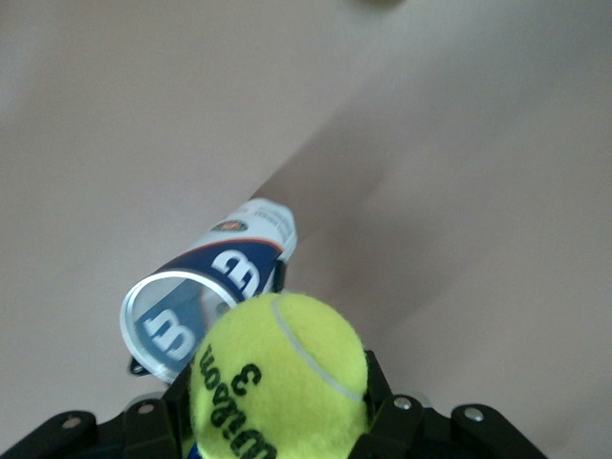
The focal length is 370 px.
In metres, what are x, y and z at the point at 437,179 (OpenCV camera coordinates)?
(0.130, -0.052, 0.372)

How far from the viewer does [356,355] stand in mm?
125

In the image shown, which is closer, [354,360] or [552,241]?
[354,360]

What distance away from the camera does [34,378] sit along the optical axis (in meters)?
0.52

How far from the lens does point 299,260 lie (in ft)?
1.37

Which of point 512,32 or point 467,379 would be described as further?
point 467,379

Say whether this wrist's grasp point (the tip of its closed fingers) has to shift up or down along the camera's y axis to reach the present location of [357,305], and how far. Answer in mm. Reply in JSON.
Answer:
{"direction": "down", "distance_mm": 27}

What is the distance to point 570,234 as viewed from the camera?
37.6 centimetres

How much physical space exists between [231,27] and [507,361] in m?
0.47

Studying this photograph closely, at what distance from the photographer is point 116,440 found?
101mm

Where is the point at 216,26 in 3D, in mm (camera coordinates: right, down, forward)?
(-87, -195, 349)

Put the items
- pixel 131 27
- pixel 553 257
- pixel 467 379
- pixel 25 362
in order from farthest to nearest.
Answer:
pixel 25 362 → pixel 467 379 → pixel 553 257 → pixel 131 27

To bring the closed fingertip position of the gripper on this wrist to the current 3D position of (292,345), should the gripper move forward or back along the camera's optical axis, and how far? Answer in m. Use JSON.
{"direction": "back", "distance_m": 0.046}

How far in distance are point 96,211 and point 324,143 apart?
0.897 ft

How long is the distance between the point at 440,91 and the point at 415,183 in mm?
89

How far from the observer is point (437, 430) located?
0.347 feet

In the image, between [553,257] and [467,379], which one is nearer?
[553,257]

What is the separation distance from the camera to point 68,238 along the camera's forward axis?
0.44 metres

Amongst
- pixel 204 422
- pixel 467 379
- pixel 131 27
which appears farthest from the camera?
pixel 467 379

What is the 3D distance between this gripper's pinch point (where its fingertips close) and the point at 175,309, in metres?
0.13

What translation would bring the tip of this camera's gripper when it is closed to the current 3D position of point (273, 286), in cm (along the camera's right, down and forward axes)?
(-1.5, -1.9, 11.0)

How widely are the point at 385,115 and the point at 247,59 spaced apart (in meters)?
0.14

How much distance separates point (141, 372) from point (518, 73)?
40.6cm

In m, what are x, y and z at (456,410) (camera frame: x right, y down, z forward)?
(0.043, 0.053, 0.108)

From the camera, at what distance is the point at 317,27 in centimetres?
33.9

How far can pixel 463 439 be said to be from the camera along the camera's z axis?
0.329 ft

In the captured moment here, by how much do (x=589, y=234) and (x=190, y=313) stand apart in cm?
39.1
